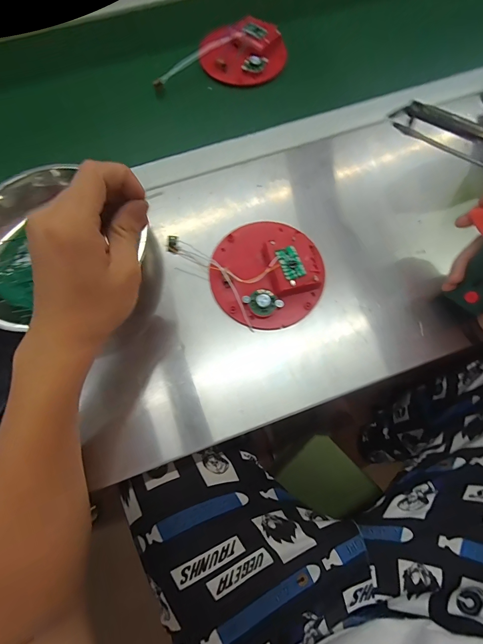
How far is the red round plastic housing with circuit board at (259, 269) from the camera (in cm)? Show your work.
Edge pixels: (208, 276), (325, 276)
Physical size: about 12.3 cm
Size in pixels = 325 - 208 = 117 px
Focal length: about 320 px
Distance from the camera = focal length * physical size / size in pixels = 320 * 12.3 / 117 = 33.6 cm
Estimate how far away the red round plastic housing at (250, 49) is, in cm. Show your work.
Edge pixels: (198, 49), (287, 49)
Physical size: about 12.6 cm
Size in pixels = 287 - 198 = 89 px
Distance from the camera = focal length * physical size / size in pixels = 320 * 12.6 / 89 = 45.3 cm
